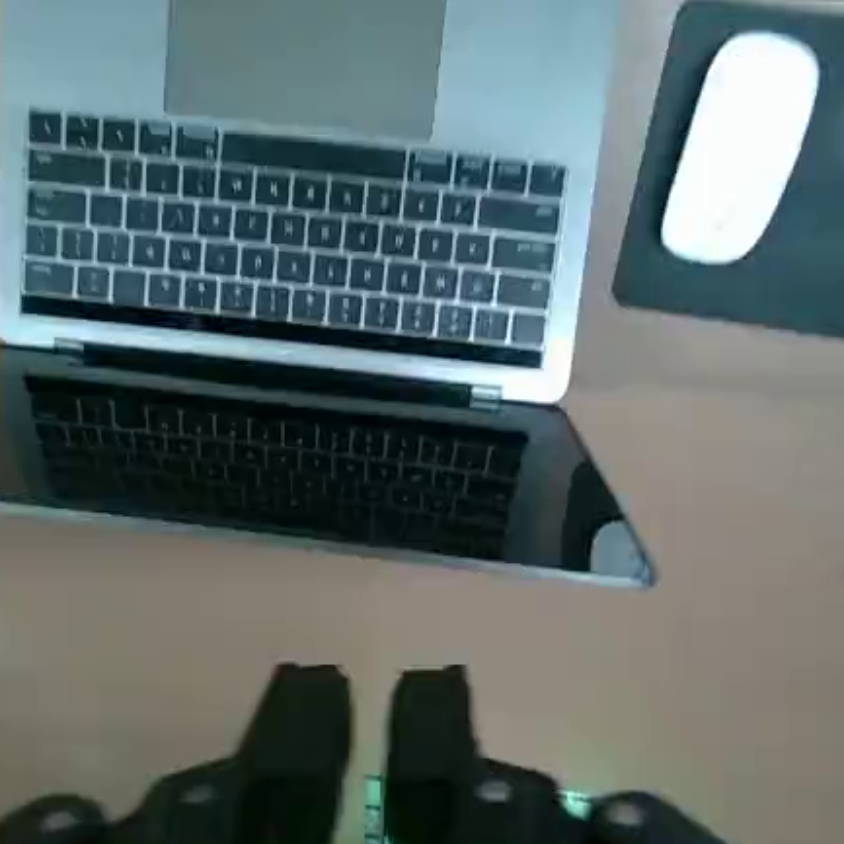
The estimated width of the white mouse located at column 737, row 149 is 6 cm.
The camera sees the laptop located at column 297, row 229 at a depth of 39 cm.
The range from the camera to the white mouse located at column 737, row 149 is 40 cm.
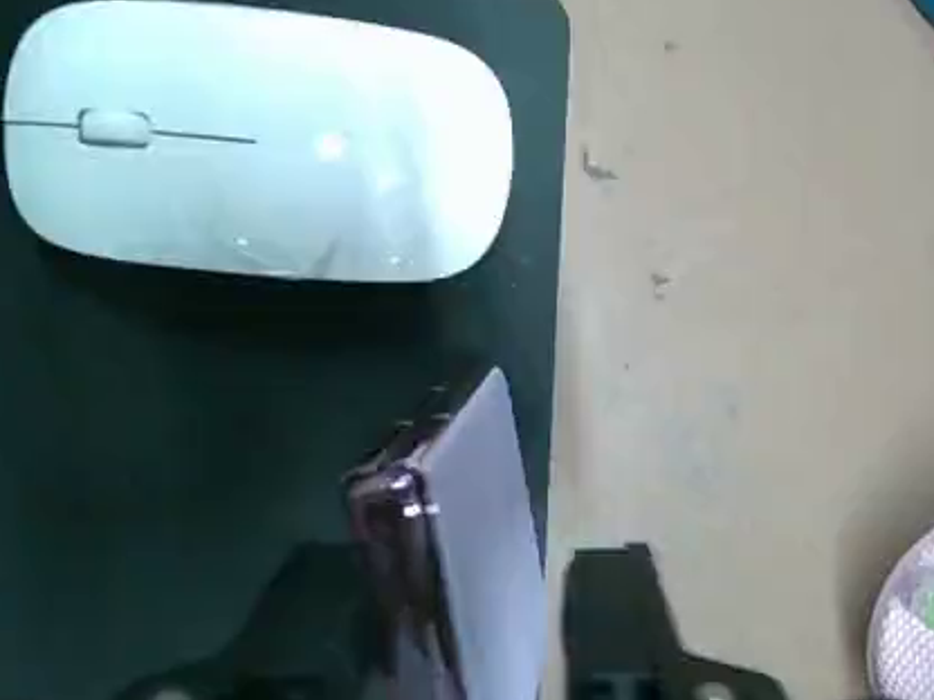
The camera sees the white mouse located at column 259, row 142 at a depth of 19 cm.
